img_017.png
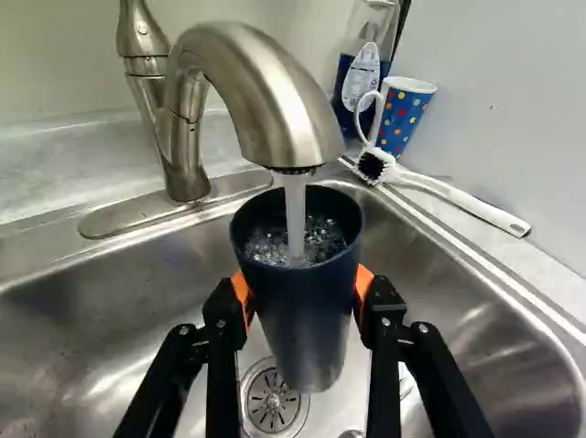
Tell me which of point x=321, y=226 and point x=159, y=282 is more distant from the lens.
point x=159, y=282
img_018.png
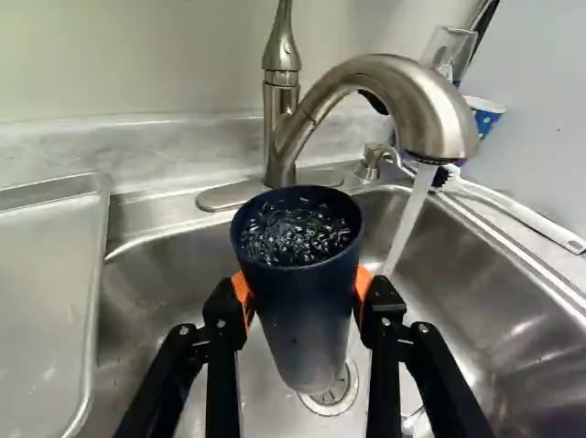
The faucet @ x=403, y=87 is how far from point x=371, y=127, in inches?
14.2 inches
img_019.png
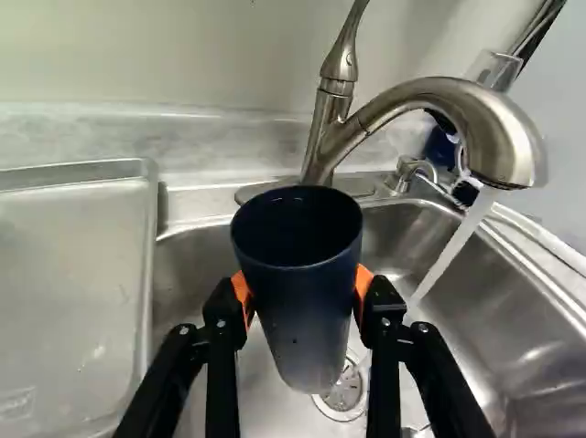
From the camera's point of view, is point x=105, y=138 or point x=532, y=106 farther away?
point x=532, y=106
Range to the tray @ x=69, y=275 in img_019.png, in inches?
8.4 inches
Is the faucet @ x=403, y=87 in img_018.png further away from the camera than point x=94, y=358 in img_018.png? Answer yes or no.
no
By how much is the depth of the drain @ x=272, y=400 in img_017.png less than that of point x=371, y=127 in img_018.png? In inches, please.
5.3 inches
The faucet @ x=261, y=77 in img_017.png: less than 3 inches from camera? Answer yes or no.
no
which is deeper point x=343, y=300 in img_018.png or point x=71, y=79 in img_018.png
point x=71, y=79 in img_018.png
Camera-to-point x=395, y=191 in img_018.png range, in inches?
17.1 inches
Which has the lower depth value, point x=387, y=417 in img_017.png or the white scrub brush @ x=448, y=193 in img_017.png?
point x=387, y=417 in img_017.png
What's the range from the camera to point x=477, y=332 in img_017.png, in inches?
12.0 inches
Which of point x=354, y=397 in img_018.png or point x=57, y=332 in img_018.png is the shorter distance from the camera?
point x=57, y=332 in img_018.png
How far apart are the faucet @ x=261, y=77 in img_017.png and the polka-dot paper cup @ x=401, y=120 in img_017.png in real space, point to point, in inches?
13.8 inches
